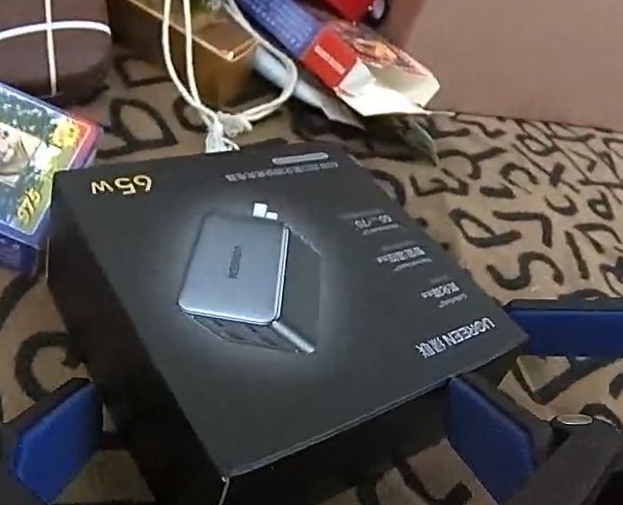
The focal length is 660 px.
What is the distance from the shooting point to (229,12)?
307 mm

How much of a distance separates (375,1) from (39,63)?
0.583ft

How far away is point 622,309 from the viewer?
184mm

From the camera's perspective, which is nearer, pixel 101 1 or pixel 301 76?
pixel 101 1

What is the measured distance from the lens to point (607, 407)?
0.23m

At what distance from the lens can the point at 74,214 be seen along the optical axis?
15.7cm

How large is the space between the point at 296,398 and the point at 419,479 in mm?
71

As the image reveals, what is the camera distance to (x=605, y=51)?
39.0cm

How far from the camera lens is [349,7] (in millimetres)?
321

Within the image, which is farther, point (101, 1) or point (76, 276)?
point (101, 1)

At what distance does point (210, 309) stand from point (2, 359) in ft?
0.23

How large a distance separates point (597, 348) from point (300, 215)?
10.1 cm

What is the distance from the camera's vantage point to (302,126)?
0.31 metres

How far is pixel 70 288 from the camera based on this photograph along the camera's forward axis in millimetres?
167

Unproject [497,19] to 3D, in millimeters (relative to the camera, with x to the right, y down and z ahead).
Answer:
(103, -127, 337)

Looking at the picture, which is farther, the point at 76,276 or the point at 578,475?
the point at 76,276

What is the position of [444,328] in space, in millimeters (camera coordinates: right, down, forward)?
(34, 20, 166)

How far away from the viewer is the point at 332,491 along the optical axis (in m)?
0.15

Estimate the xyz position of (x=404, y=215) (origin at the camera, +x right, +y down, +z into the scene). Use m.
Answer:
(0.028, -0.011, 0.198)

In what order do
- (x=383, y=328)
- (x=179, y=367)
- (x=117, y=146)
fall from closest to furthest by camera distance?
(x=179, y=367) → (x=383, y=328) → (x=117, y=146)

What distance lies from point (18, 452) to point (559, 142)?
383 millimetres

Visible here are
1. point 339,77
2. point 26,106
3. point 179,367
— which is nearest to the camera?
point 179,367

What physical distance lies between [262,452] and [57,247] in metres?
0.09
